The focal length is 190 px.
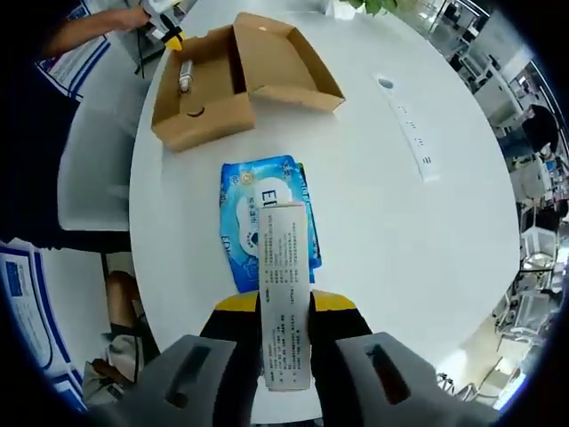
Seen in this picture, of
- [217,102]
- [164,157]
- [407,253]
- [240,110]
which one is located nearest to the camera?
[217,102]

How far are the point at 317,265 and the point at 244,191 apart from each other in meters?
0.134

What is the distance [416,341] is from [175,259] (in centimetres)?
47.0

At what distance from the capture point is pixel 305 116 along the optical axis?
0.996 ft

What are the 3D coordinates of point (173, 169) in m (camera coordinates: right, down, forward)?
(-0.198, -0.072, 0.285)

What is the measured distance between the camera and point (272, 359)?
8.0 cm

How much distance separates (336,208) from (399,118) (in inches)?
10.08

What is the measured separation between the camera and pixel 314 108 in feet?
1.009

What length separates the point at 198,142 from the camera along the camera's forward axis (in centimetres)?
28.2

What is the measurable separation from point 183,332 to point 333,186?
13.87 inches

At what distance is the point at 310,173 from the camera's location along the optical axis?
0.932ft

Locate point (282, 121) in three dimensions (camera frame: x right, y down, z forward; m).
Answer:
(-0.005, -0.155, 0.301)

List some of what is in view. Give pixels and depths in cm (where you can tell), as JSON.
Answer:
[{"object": "long white carton", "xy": [286, 294], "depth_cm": 9.1}, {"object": "blue wipes pack", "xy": [253, 218]}]

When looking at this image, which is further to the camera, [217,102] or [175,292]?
[175,292]

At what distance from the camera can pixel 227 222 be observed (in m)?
0.239

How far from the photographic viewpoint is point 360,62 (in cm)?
34.2

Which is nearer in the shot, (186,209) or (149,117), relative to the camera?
(186,209)

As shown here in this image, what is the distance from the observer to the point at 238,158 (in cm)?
28.8
